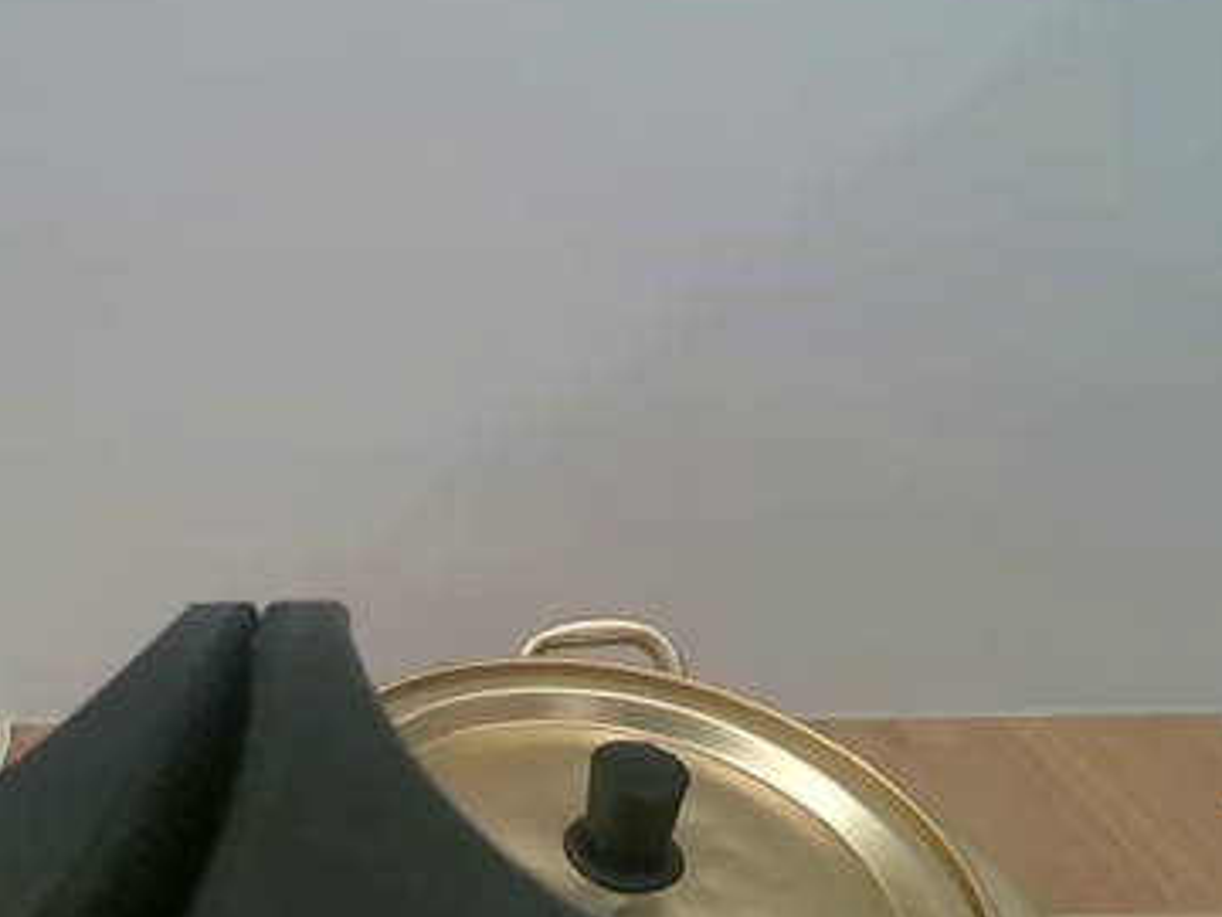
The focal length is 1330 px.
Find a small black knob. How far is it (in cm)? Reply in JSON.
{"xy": [622, 843], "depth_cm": 29.2}
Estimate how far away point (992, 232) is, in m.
0.462
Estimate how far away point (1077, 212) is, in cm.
46.0
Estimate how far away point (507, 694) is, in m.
0.365
